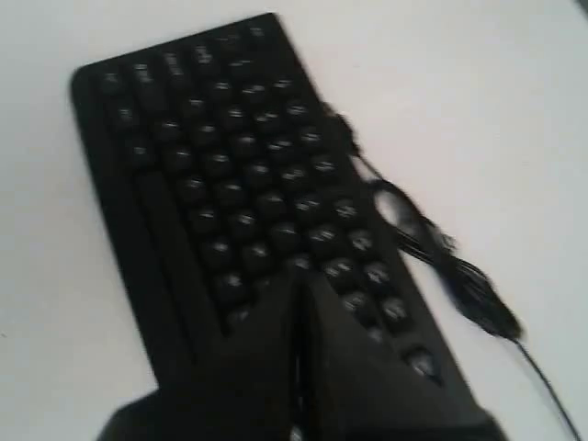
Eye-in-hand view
How far left/right must the TCP travel to sit in line with the keyboard at (230, 186) in cm? Number only. Positive means left.
Answer:
3.5
how far do the fingers have to go forward to get to the keyboard at (230, 186)
I need it in cm. Number only.
Answer:
13.9
